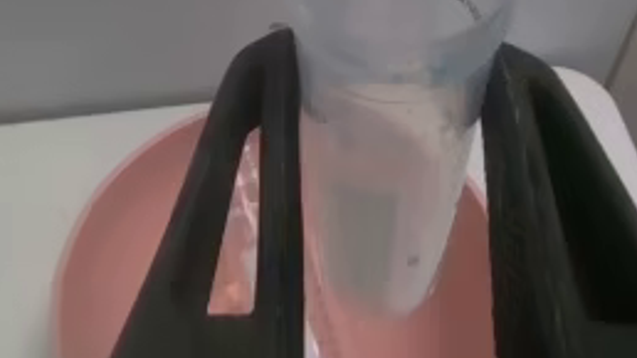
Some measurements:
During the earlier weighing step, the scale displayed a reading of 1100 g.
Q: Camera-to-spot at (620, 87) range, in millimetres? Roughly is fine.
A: Around 428 mm
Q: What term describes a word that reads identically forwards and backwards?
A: A palindrome
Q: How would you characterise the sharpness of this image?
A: Blurry and soft
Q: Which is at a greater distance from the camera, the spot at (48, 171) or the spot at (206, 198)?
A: The spot at (48, 171)
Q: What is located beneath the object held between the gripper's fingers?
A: A round pink dish
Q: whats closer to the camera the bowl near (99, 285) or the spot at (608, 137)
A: The bowl near (99, 285)
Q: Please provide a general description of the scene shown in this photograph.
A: Two black gripper fingers hold a pale, translucent, cup-like object that narrows towards its lower end. Below it is a round pink dish on a white surface, with a clear, shiny item partly visible behind the left finger. A plain grey area fills the background.
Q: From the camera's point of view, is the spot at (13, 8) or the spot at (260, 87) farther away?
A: The spot at (13, 8)
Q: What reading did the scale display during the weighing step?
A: 1100 g
